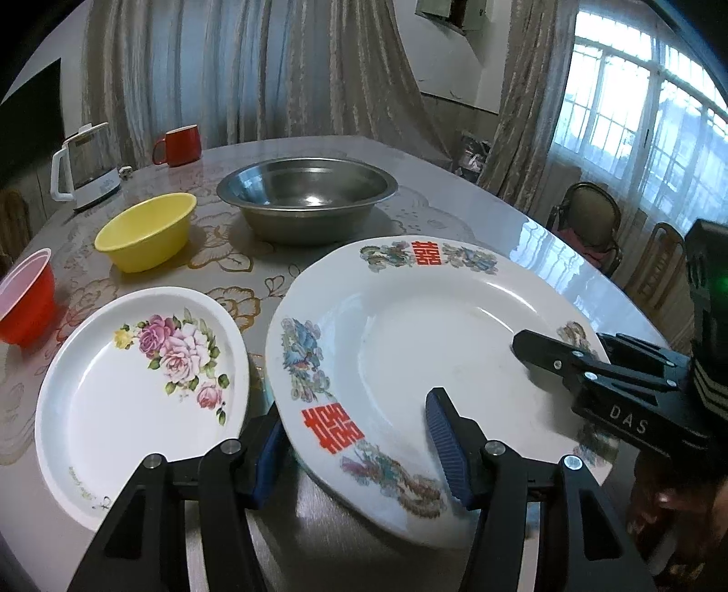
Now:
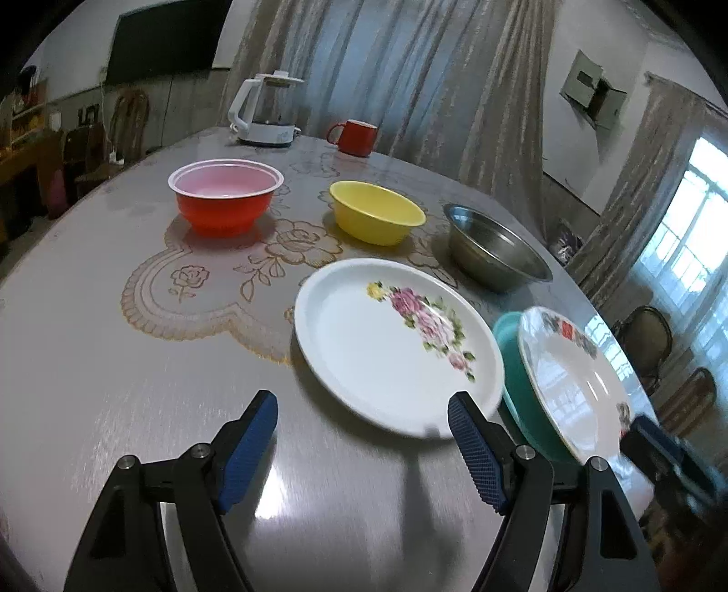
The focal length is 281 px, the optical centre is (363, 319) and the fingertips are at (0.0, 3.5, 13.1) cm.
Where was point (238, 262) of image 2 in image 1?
[38, 364]
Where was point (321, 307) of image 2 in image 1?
[70, 388]
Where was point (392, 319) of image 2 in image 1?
[139, 366]
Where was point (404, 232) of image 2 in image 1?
[182, 234]
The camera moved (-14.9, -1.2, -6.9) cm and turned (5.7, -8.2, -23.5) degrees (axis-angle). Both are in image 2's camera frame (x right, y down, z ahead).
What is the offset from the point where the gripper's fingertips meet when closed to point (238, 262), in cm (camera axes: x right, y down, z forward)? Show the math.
Match in image 1: (38, 364)
Lens distortion: too large to triangulate
Depth by eye: about 22.2 cm
Right of the camera: about -10.8 cm
Down from the camera: about -4.9 cm
From the fingertips = (right, down, depth) - fingertips = (-10.8, -4.9, 22.2) - (0.0, 3.5, 13.1) = (-10.8, -8.4, 9.1) cm
Is that point where the fingertips would close? no
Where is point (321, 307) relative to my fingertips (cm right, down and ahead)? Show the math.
Match in image 1: (70, 388)
Lens distortion: too large to triangulate
Depth by eye: about 19.1 cm
Right of the camera = (x - centre x) * depth / focal length = (321 - 363) * 19.1 / 281 = -2.9 cm
Down from the camera = (y - centre y) * depth / focal length = (307 - 319) * 19.1 / 281 = -0.8 cm
From the fingertips = (right, down, depth) - fingertips = (-2.9, -0.8, 19.1) - (0.0, 3.5, 13.1) = (-2.9, -4.3, 6.0) cm
Is that point where the fingertips would close? no
